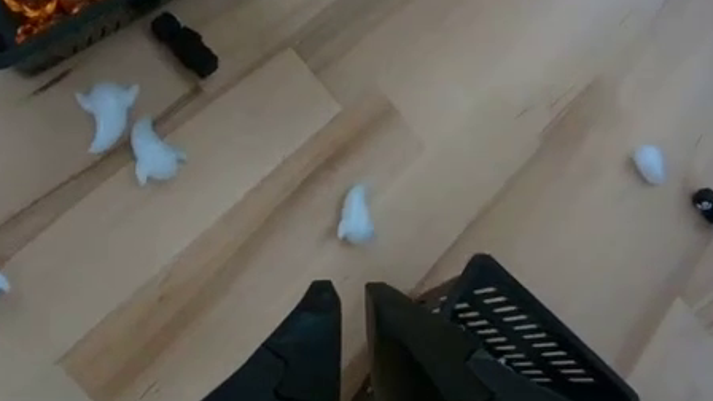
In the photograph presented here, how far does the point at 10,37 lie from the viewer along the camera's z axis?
0.207m

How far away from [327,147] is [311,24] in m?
0.066

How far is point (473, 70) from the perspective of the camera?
0.311m

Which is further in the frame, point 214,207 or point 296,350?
point 214,207

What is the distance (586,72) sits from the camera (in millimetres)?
351

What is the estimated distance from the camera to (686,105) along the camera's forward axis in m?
0.387

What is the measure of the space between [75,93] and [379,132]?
147 mm

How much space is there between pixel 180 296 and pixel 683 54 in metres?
0.388

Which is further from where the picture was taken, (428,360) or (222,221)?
(222,221)

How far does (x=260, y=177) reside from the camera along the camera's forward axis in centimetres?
24.4

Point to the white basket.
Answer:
[533, 350]

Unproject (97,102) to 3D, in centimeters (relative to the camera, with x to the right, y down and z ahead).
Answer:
(-11.1, -4.2, 21.3)

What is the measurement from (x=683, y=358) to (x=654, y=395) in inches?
1.38

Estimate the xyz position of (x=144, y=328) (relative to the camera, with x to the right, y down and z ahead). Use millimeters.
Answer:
(-91, 54, 210)

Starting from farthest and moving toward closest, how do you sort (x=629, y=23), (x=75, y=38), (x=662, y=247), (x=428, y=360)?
(x=629, y=23) → (x=662, y=247) → (x=75, y=38) → (x=428, y=360)

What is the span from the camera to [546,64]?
337 millimetres

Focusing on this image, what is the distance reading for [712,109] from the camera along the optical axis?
39.9cm

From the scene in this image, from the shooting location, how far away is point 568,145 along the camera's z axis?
0.333 meters
